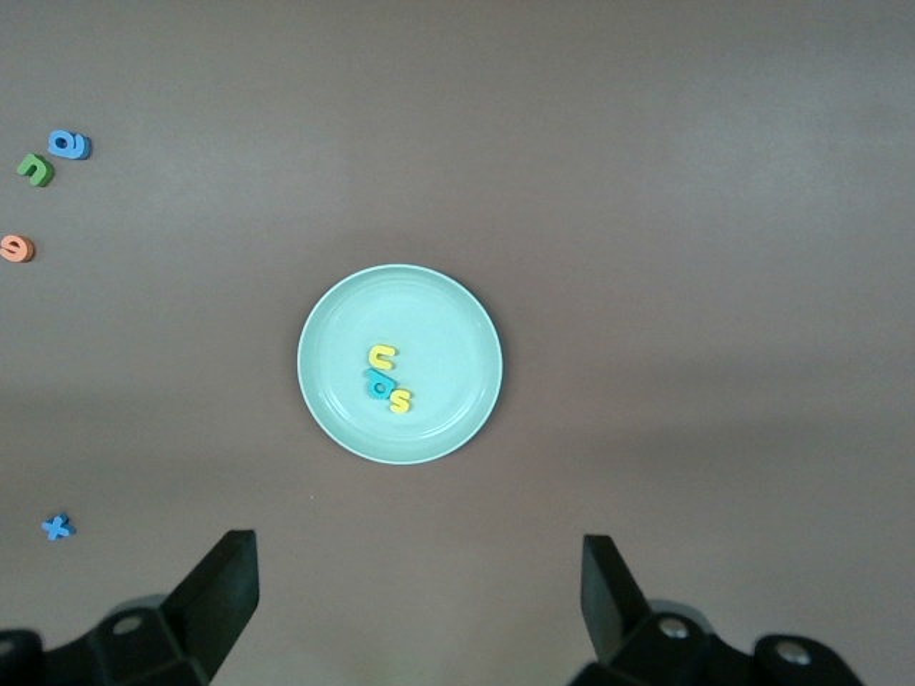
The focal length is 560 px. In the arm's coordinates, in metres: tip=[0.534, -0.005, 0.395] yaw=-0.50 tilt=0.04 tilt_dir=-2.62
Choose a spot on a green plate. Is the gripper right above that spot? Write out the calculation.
Green plate: at (442, 327)
Where the gripper would land: (454, 346)
Offset right in the picture: about -0.011 m
Offset up in the picture: about 0.019 m
Picture right, in the arm's axes = (cos(yaw), sin(yaw)) = (cos(-0.50), sin(-0.50)) = (0.878, -0.479)
Picture up, in the arm's axes = (-sin(yaw), cos(yaw)) = (0.479, 0.878)
Move = offset right * picture right + offset up * picture up = -0.011 * (0.878, -0.479) + 0.019 * (0.479, 0.878) = (-0.001, 0.022) m
Goal = tip + move = (0.534, -0.005) + (-0.001, 0.022) = (0.533, 0.017) m
Length of the move = sqrt((-0.001)^2 + 0.022^2) = 0.022 m
Lined up (within 0.02 m)? 0.022 >= 0.02, so no
